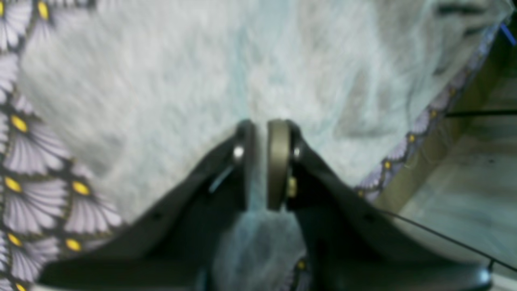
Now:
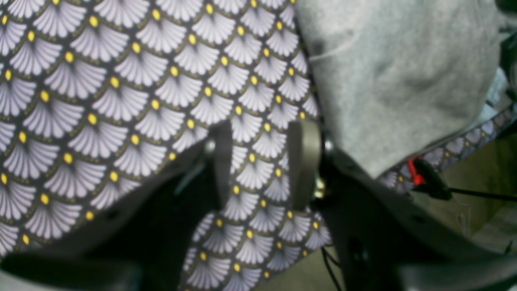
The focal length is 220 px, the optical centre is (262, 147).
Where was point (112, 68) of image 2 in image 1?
out of view
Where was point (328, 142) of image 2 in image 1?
moved
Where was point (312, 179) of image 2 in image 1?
moved
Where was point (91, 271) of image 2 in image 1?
on the gripper
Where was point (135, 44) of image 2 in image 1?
out of view
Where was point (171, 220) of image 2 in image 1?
on the gripper
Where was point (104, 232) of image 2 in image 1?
on the gripper
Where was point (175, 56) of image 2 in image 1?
out of view
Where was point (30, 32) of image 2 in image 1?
out of view
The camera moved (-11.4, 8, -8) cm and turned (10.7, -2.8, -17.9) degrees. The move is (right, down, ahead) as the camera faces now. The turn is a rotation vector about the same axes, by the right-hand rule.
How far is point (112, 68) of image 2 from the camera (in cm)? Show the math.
Same point in image 1: out of view, so can't triangulate
Depth by eye ≈ 14.4 cm
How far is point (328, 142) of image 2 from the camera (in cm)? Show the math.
Same point in image 1: it moved, so can't triangulate
Depth by eye ≈ 9.2 cm
